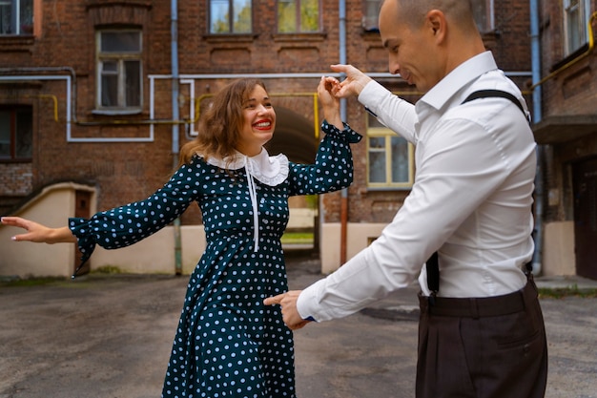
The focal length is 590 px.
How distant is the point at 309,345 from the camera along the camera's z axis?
621cm

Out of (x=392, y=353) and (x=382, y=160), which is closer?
(x=392, y=353)

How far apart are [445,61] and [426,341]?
77 centimetres

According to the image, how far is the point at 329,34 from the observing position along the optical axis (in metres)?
13.4

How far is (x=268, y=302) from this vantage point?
1943mm

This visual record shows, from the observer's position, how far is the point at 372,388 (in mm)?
4613

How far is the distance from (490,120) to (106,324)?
23.4 feet

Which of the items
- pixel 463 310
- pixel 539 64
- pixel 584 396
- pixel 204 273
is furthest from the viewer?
pixel 539 64

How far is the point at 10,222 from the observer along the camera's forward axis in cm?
262

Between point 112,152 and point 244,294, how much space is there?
1160 centimetres

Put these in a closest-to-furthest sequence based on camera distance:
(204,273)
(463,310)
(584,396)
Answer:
(463,310)
(204,273)
(584,396)

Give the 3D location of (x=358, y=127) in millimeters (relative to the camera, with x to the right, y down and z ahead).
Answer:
(1356, -1627, 13406)

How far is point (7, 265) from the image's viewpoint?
12.9m

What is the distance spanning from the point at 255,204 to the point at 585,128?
938 cm

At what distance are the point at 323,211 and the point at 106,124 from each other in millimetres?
5291

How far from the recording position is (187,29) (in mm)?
13453

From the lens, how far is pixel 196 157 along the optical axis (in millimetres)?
2725

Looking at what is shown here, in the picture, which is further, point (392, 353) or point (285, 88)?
point (285, 88)

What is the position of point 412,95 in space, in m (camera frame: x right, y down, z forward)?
(2.58, -2.33, 13.36)

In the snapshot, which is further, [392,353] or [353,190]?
[353,190]

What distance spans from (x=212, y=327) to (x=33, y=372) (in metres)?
3.52

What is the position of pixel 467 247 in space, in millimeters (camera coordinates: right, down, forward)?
(437, 126, 1521)

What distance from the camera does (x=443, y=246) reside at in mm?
1560
